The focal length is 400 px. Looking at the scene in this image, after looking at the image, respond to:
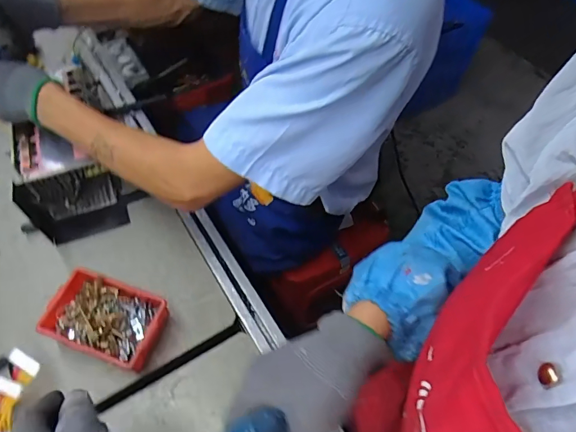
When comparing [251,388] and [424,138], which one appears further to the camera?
[424,138]

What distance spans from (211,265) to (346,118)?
31.5 centimetres

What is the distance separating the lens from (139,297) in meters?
0.540

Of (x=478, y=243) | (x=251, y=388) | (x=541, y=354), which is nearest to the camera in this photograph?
(x=541, y=354)

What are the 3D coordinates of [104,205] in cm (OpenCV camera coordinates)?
(-30.4, -1.8, 64.7)

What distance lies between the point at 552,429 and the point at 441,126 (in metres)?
1.902

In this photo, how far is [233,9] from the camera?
0.769 meters

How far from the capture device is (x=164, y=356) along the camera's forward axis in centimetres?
54.3

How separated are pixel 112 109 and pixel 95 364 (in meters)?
0.503

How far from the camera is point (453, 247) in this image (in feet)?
1.156

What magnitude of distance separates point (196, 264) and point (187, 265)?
14mm

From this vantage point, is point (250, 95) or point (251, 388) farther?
point (250, 95)

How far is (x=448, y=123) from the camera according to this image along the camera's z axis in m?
1.925

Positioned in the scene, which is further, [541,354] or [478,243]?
[478,243]

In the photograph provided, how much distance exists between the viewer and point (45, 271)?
1.974 feet

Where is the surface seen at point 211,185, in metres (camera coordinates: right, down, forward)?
(-0.092, -0.036, 0.479)

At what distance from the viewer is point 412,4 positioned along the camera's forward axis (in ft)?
1.242

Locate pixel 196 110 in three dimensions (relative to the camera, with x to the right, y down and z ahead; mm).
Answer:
(-245, -282, 1067)

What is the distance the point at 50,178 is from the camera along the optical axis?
561mm

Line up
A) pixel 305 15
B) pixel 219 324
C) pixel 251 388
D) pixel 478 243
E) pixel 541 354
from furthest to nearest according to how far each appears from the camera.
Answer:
pixel 219 324 > pixel 305 15 > pixel 478 243 > pixel 251 388 > pixel 541 354

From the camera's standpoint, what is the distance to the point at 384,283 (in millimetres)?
334

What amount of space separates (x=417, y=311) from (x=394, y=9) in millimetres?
260

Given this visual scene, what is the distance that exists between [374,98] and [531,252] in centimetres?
25.1
